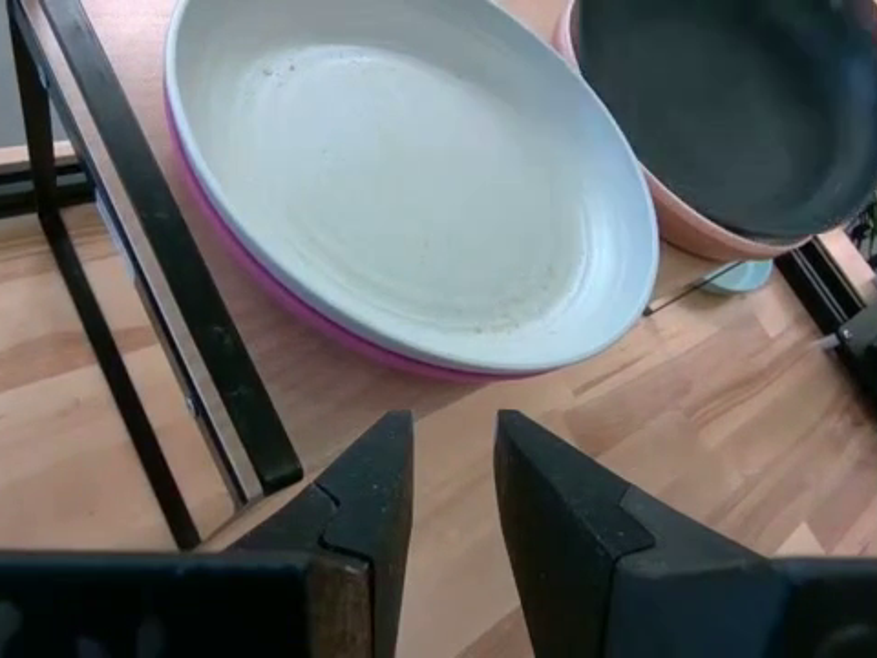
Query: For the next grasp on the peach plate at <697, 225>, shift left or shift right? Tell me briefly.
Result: Should be right.
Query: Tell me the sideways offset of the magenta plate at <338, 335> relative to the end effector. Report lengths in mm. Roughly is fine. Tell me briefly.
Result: Approximately 31 millimetres to the left.
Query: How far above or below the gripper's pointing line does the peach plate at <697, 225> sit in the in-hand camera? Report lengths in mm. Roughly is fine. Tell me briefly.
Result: Roughly 6 millimetres up.
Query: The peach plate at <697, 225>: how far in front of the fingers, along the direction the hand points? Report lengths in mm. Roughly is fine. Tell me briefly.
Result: Approx. 201 millimetres.
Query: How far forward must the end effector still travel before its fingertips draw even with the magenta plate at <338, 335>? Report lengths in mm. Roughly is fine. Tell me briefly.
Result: Around 70 millimetres to go.
